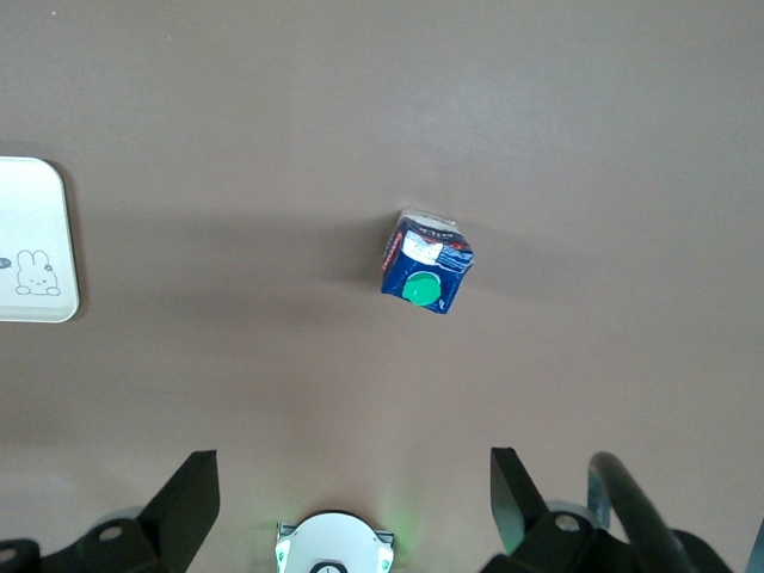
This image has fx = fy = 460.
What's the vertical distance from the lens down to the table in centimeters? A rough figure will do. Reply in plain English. The camera is at 61 cm.
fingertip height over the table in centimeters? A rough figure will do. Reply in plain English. The tips are 46 cm up.
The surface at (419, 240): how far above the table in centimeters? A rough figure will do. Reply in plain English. Its height is 19 cm.
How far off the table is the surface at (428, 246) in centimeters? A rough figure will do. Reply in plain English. Its height is 20 cm.
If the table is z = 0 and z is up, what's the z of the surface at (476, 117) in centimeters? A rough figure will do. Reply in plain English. It's 0 cm up.
